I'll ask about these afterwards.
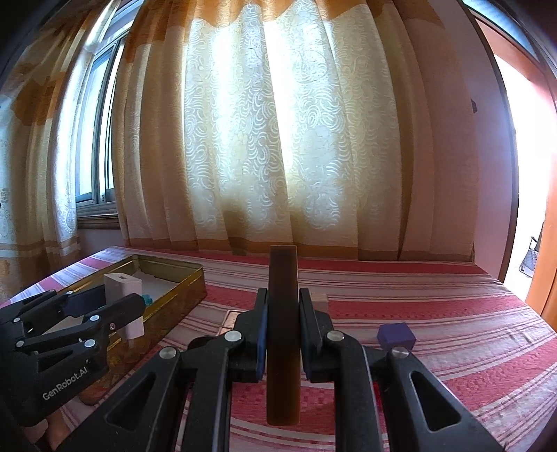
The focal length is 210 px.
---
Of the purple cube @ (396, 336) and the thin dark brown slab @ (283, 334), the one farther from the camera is the purple cube.
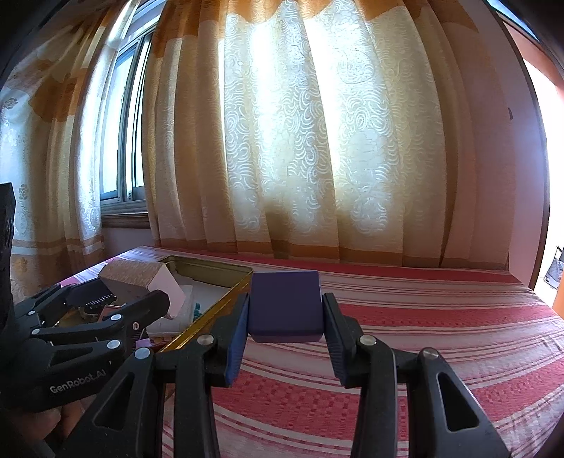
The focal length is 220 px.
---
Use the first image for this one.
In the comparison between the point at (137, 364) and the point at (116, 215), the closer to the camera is the point at (137, 364).
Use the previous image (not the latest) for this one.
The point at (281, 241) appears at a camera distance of 50.6cm.
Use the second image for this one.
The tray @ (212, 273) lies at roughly 37.7cm from the camera.
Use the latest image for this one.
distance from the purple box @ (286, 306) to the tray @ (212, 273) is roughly 30.0cm
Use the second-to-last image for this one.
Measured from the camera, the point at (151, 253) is 53.4cm away.
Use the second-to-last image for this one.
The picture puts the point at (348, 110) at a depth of 41.7cm.
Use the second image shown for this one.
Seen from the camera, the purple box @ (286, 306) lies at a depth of 10.8cm.
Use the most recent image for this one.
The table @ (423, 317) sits 26.7cm from the camera.
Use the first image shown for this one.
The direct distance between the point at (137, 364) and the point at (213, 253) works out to 38.4cm.
